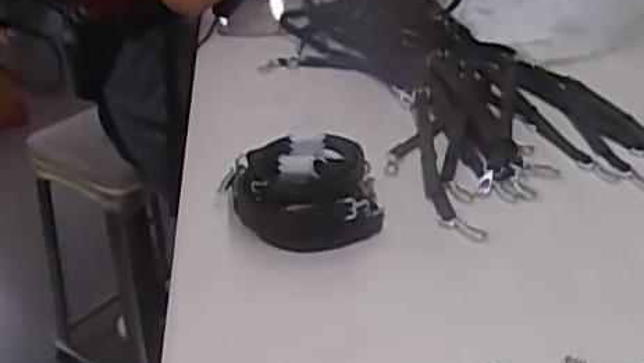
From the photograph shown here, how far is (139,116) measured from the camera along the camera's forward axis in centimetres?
146.2

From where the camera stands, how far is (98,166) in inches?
57.95

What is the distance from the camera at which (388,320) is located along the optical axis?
2.292ft

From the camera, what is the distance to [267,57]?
1216 millimetres

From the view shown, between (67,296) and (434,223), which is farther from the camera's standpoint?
(67,296)

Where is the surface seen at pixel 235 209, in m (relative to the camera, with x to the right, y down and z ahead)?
(-0.091, 0.029, 0.816)

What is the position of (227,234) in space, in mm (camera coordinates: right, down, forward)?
(-99, 55, 813)

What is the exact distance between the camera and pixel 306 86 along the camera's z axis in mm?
1156

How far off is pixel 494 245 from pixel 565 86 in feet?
1.356

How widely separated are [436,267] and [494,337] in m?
0.116

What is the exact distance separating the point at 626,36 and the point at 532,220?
0.545 metres

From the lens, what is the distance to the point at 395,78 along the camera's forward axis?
3.759 feet

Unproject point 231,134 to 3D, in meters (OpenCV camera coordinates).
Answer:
(-0.140, -0.073, 1.205)

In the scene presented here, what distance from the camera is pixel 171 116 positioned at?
139.4cm

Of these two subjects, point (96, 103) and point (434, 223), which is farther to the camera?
point (96, 103)

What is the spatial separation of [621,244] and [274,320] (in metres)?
0.345

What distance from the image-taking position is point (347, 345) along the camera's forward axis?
26.85 inches

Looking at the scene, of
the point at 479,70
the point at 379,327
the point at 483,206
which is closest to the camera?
the point at 379,327

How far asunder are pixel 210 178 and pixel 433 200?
475 mm

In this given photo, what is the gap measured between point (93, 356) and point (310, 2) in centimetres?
97.9

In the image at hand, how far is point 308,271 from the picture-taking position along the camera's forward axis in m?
0.769

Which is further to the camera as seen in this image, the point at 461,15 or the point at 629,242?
the point at 461,15

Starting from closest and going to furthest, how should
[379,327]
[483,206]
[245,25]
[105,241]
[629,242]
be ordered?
1. [379,327]
2. [629,242]
3. [483,206]
4. [245,25]
5. [105,241]
